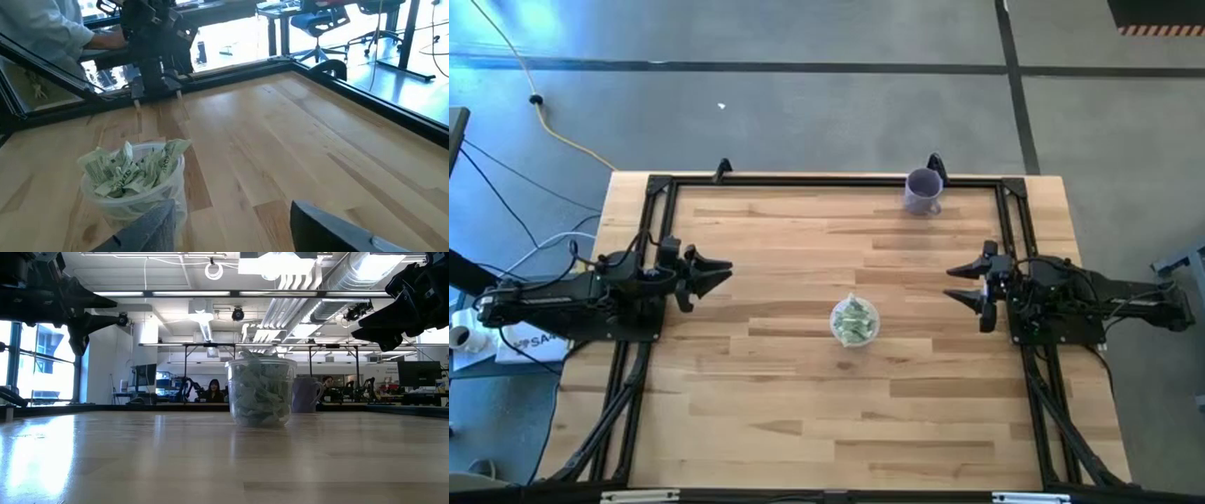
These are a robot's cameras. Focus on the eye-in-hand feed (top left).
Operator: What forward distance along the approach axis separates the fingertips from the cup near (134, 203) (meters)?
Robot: Looks like 0.134 m.
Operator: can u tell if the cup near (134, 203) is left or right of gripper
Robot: The answer is left.
